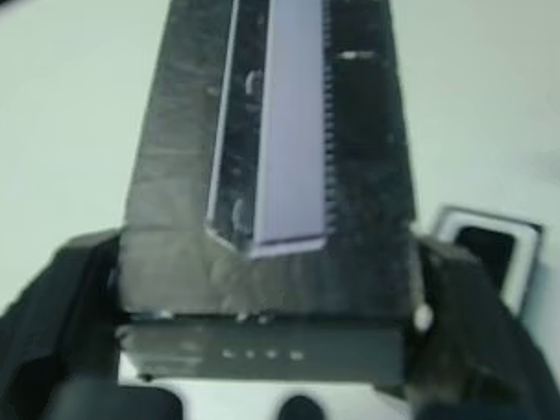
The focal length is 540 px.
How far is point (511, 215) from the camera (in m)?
0.301
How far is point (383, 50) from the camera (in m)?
0.122
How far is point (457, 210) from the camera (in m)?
0.279
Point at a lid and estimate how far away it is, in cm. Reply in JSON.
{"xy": [272, 124], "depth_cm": 11.3}
